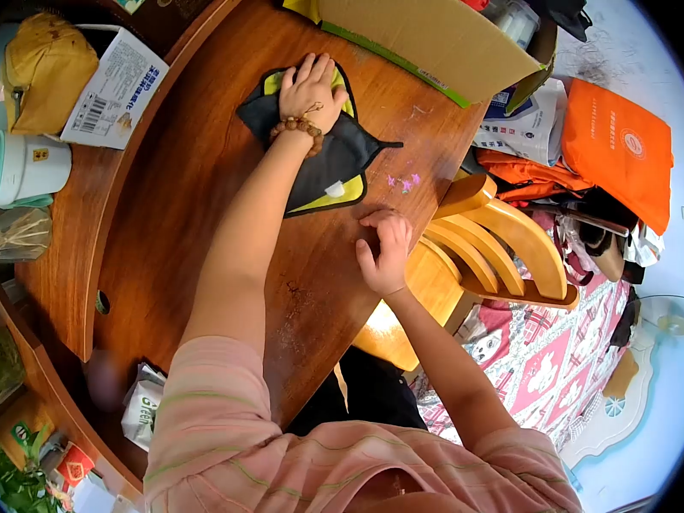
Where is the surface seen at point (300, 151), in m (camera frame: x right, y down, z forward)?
(-0.055, -0.145, 0.339)

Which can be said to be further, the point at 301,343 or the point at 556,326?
the point at 556,326

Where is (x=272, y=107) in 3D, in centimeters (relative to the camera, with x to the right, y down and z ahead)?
(-10.8, -24.2, 36.5)

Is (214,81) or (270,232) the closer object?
(270,232)

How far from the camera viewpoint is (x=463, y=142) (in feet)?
1.386

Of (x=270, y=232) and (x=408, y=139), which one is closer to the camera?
(x=270, y=232)

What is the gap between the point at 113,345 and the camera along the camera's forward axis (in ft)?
1.436

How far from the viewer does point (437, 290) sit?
0.834m

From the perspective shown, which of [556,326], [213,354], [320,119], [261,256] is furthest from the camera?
[556,326]

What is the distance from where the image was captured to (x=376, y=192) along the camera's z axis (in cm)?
42.5

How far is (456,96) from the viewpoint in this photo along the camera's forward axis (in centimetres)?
39.5

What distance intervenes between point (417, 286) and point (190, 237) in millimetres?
660

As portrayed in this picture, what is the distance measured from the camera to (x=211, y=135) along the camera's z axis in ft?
1.248

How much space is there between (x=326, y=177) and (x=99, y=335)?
680mm

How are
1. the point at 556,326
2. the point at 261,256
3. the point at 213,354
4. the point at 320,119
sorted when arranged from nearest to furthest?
1. the point at 213,354
2. the point at 261,256
3. the point at 320,119
4. the point at 556,326

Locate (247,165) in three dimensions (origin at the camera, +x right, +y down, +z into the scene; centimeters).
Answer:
(-15.2, -15.0, 39.4)

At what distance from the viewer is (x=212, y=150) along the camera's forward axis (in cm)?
38.6

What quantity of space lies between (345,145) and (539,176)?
59.6cm

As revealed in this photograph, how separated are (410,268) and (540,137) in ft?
1.803

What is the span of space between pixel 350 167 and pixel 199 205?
0.269m

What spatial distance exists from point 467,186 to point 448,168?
0.229 feet

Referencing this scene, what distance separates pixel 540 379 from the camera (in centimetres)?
90.0

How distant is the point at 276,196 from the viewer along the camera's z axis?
31.2 cm
